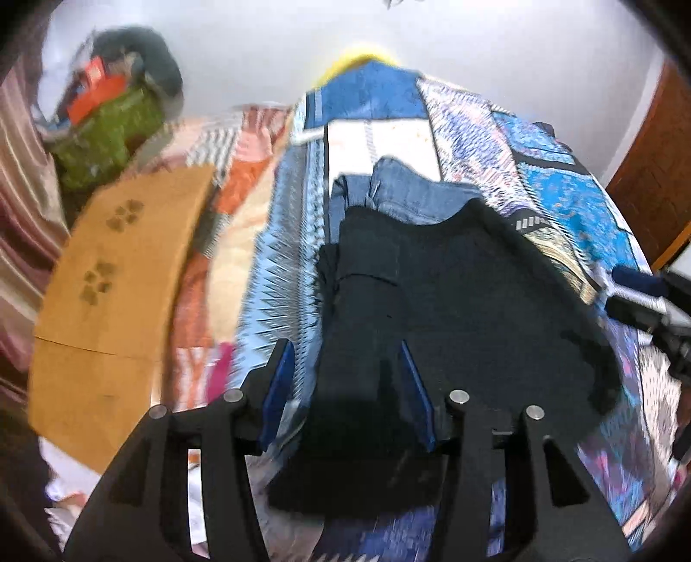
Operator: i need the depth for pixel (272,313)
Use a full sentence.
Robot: From the look of it, pixel (272,313) is 0.23 m from the camera.
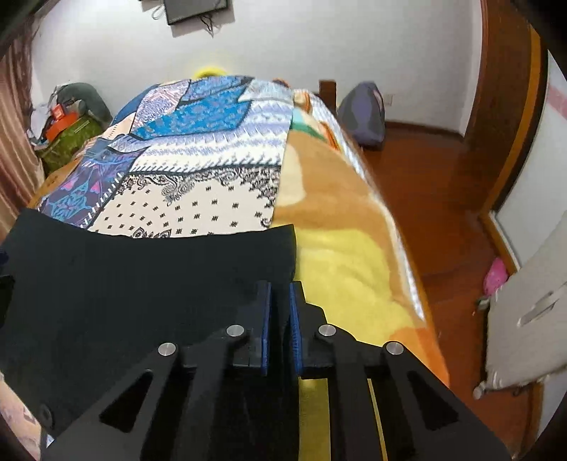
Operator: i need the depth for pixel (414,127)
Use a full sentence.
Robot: From the look of it, pixel (414,127) is 1.39 m from the camera.
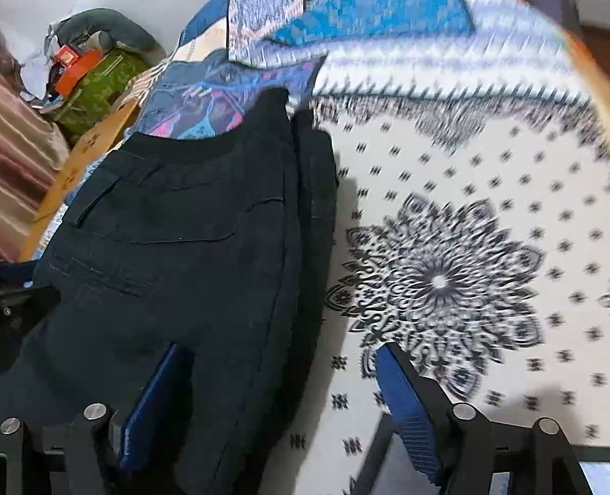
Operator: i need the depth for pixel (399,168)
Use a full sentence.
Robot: From the look of it, pixel (399,168) is 0.18 m from the camera.
